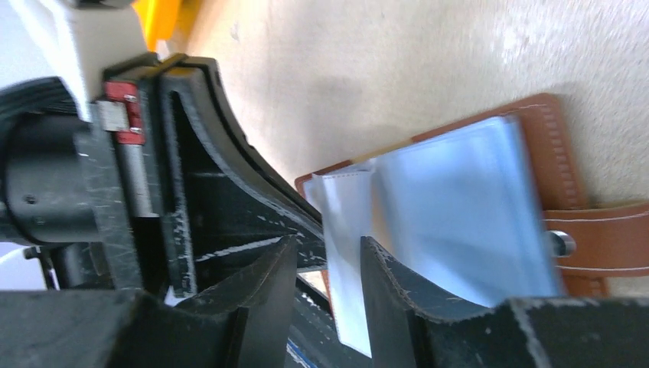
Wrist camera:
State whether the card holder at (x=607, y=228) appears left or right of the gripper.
right
